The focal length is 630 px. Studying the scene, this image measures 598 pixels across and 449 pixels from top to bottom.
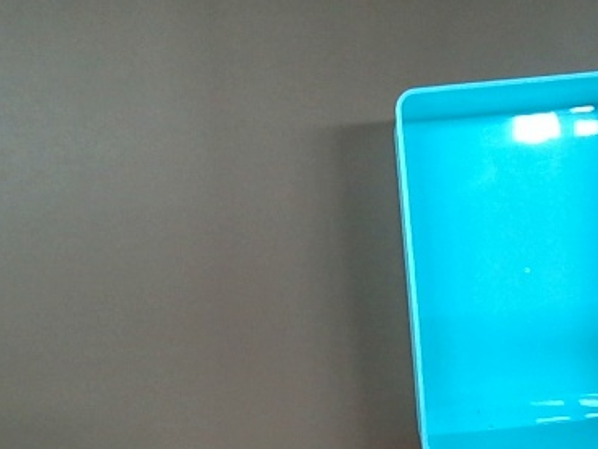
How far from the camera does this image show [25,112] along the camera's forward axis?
598mm

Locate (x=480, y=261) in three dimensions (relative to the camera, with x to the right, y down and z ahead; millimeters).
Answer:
(171, 35, 580)

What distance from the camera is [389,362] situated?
584 millimetres

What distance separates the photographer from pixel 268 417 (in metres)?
0.590

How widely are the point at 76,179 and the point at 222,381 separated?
23.2 centimetres

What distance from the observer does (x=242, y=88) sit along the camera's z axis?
589 millimetres

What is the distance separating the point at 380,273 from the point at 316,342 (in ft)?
0.292

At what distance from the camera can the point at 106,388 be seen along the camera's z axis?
59.6 centimetres

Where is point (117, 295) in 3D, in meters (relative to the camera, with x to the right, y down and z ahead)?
(-0.170, 0.068, 0.595)

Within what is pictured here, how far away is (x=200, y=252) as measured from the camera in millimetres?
592

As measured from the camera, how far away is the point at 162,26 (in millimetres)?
592

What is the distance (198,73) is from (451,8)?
0.776 feet

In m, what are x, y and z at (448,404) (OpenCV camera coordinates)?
(0.143, 0.172, 0.581)

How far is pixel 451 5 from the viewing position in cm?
58.1

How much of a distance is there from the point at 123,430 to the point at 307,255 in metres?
0.244

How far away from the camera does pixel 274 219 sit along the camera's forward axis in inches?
23.17

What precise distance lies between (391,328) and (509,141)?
0.205m

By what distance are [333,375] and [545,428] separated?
209 millimetres
